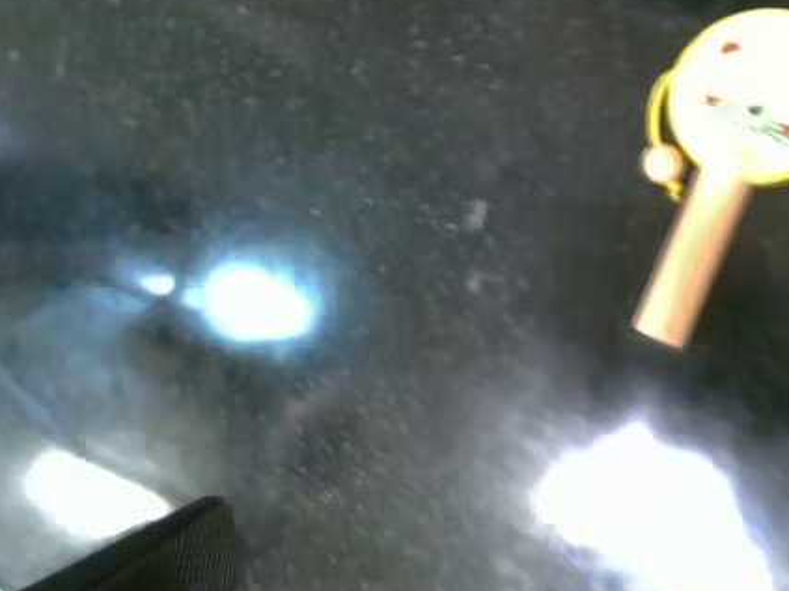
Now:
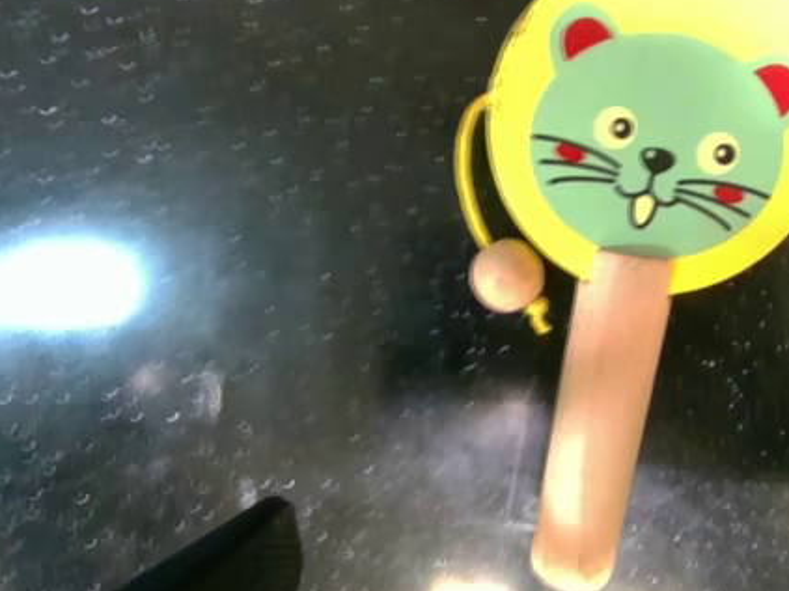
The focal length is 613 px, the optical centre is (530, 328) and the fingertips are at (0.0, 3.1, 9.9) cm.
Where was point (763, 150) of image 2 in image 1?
out of view
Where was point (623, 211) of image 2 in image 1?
[735, 134]
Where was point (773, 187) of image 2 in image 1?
out of view
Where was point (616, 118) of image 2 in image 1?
[740, 87]
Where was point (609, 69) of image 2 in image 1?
[741, 64]
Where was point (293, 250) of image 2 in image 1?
[551, 141]
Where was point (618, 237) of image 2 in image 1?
[726, 146]
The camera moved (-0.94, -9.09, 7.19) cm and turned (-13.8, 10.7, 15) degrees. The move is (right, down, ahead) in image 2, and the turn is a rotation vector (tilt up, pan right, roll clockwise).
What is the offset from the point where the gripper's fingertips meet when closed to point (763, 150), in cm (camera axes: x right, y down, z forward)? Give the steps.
Same point in image 1: out of view, so can't triangulate
Depth ≈ 8.9 cm
Right of the camera = (x - centre x) × depth / focal length = (763 - 530) × 8.9 / 613 = 3.4 cm
Down from the camera = (y - centre y) × depth / focal length = (150 - 328) × 8.9 / 613 = -2.6 cm
From the fingertips = (right, down, depth) - fingertips = (3.4, -2.6, 8.9) - (0.0, 3.1, 9.9) = (3.4, -5.7, -1.0) cm
Would closing now pinch that exact spot? no
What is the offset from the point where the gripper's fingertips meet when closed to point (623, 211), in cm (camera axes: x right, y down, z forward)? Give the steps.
Same point in image 1: (735, 134)
Lens distortion: small
Corrected for the turn = (735, 134) rotated by (13.8, -10.7, -15) degrees = (551, -70)
Shift in y = -70 - 211 = -281 px
Pixels from centre = -70 - 328 = -398 px
Depth = (focal length × move down - pixels from centre × move ahead) / shift = (613 × (-9.09) - (-398) × 7.19) / (-281) = (-5572.17 - (-2861.62)) / (-281) = -2710.55 / (-281) = 9.6 cm
Right of the camera = (x - centre x) × depth / focal length = (623 - 530) × 9.6 / 613 = 1.5 cm
Down from the camera = (y - centre y) × depth / focal length = (211 - 328) × 9.6 / 613 = -1.8 cm
From the fingertips = (right, down, depth) - fingertips = (1.5, -1.8, 9.6) - (0.0, 3.1, 9.9) = (1.5, -4.9, -0.3) cm
Would closing now pinch that exact spot? no
